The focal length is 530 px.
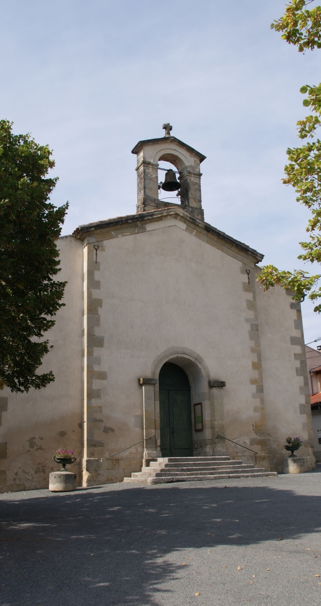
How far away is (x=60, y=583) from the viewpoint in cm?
474

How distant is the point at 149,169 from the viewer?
15.2 m

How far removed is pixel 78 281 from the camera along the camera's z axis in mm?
13682

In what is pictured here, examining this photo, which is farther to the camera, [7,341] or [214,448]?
[214,448]

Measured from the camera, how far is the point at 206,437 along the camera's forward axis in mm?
13920

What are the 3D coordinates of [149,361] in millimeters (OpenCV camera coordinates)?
(-289, 1484, 13549)

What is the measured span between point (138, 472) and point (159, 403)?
2.10 meters

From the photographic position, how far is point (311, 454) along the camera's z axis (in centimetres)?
1559

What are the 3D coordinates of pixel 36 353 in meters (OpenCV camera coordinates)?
(-1.84, 0.75, 7.89)

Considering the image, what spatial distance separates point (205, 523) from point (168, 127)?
12131 mm

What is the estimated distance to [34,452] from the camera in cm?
1204

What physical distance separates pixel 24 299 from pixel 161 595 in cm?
441

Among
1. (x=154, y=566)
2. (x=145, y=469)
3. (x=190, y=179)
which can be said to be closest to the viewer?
(x=154, y=566)

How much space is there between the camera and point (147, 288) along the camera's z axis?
46.4 feet

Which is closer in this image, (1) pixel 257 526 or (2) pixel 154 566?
(2) pixel 154 566

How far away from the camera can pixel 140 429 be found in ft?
42.7

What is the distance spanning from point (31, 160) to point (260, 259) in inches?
392

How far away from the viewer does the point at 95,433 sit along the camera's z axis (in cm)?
1237

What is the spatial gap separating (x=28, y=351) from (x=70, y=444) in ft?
17.4

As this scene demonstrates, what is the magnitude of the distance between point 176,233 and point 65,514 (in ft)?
29.3

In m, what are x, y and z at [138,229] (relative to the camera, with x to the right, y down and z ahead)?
(-0.60, -2.01, 14.53)

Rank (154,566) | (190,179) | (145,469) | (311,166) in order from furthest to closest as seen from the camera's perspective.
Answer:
(190,179) > (145,469) > (311,166) > (154,566)

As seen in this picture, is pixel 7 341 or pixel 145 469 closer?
pixel 7 341
